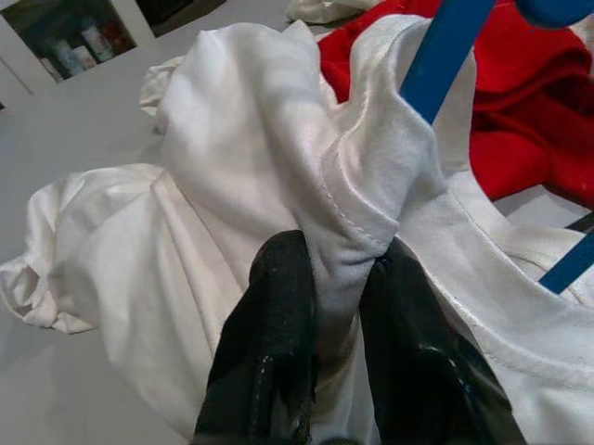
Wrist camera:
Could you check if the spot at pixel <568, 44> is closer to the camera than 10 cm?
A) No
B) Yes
A
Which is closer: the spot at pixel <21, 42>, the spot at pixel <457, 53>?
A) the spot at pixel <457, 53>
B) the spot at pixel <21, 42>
A
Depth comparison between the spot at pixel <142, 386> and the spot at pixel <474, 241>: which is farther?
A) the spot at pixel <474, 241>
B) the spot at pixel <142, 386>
B
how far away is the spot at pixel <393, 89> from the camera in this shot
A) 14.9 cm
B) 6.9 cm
B
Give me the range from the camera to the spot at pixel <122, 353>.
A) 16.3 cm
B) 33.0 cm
A
